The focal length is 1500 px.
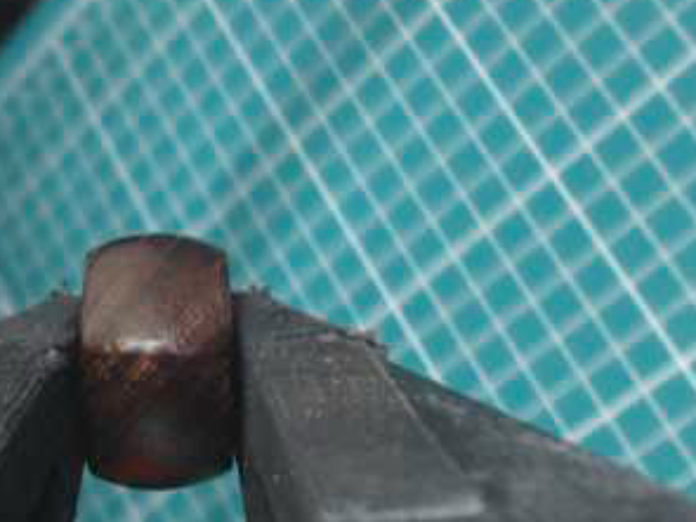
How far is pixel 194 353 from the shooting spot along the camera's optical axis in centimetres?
14.3

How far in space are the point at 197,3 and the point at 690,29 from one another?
0.141 metres

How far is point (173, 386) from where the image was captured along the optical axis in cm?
14.4

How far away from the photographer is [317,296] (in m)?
0.379

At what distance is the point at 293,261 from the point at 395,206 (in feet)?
0.109

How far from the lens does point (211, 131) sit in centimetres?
40.2

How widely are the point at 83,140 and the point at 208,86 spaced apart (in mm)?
49

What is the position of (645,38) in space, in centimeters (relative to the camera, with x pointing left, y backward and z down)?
(-6.4, -33.1, -4.8)

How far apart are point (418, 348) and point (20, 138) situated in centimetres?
15.5

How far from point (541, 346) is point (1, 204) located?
0.613 ft

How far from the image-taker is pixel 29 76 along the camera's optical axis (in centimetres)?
44.5

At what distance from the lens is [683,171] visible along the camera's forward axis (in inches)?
12.80

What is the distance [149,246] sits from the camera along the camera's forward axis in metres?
0.152

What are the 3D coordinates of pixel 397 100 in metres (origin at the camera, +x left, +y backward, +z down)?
(-0.012, -0.368, -0.039)

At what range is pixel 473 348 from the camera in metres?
0.352

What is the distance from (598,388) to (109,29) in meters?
0.180

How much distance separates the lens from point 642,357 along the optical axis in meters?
0.328

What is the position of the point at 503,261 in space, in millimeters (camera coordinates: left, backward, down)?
(-35, -349, 0)
